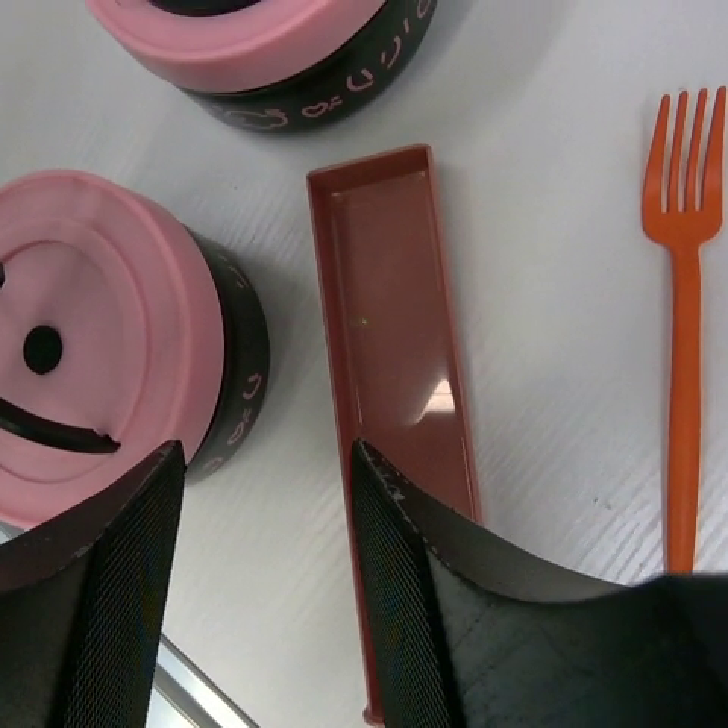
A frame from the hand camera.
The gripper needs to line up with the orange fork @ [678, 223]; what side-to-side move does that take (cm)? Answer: Estimate: 13.7 cm right.
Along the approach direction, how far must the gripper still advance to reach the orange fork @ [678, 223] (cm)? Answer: About 8.2 cm along the axis.
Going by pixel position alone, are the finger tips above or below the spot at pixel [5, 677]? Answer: The finger tips appear above the spot at pixel [5, 677] in the frame.
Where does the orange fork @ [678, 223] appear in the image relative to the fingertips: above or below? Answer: The orange fork @ [678, 223] appears above the fingertips in the image.
